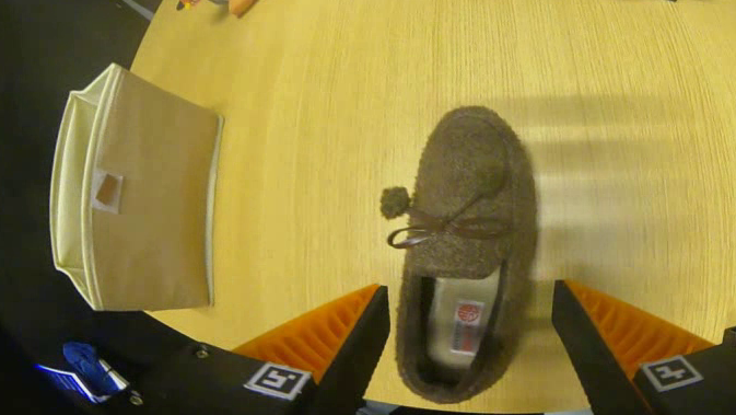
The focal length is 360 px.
### Which is the more distant of point (710, 181) and point (530, 24)?
point (530, 24)

### Pick the farther one: point (542, 140) or the brown fuzzy slipper at (464, 235).
point (542, 140)

### I want to know how far the wooden table at (688, 159) is from the camera.
approximately 7.4 inches

### Which one is more distant from the lens: point (539, 157) or point (409, 183)?
point (409, 183)

### How much distance separates the camera from point (658, 82)?
approximately 8.0 inches

### What distance separates point (570, 244) from the camera?
approximately 9.2 inches

### Let me check the distance from the wooden table at (688, 159) to point (539, 157).
approximately 4.8 inches

